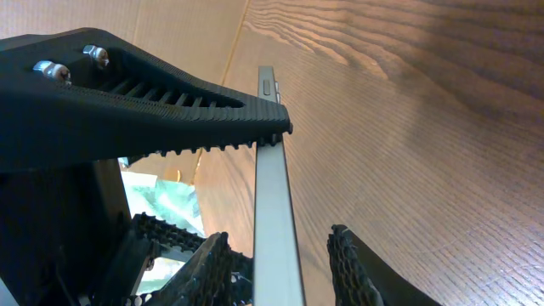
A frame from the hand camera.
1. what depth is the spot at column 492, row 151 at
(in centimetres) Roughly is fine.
About 16 cm.
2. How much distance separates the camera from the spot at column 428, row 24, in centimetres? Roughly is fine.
It's 21 cm away.
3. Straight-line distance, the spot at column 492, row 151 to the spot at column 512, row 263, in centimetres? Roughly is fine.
I get 6 cm.
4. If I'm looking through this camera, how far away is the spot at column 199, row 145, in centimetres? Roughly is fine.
Depth: 7 cm.
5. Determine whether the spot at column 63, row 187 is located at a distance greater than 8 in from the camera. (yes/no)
No.
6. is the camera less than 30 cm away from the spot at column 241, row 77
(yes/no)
No.
